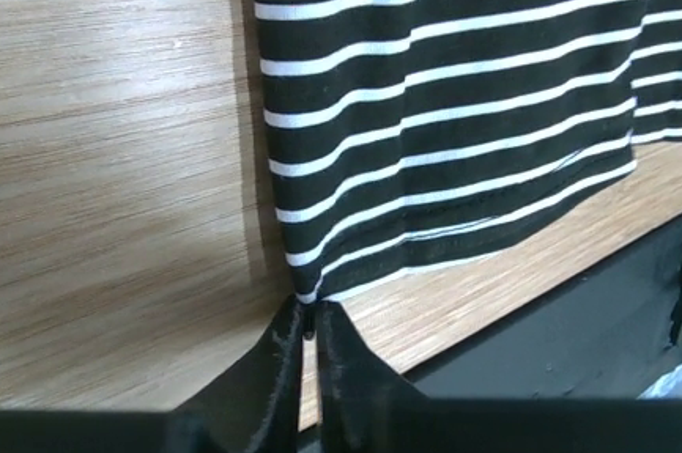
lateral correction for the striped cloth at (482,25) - 42 millimeters right.
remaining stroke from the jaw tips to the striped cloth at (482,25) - 54 millimeters.
